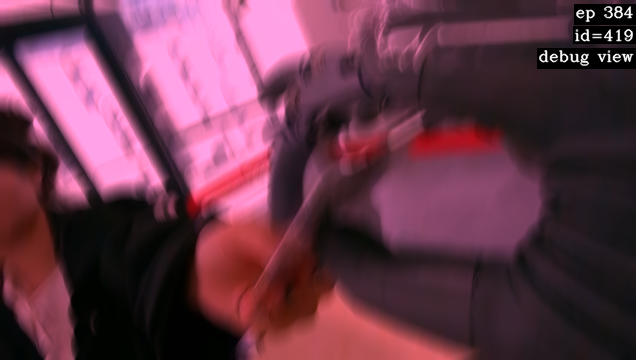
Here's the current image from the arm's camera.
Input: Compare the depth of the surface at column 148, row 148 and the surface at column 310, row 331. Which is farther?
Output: The surface at column 148, row 148
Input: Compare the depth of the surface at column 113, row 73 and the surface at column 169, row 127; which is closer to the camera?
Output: The surface at column 113, row 73
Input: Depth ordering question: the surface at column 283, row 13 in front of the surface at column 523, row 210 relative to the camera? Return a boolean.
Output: False
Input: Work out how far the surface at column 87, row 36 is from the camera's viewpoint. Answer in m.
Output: 2.81m
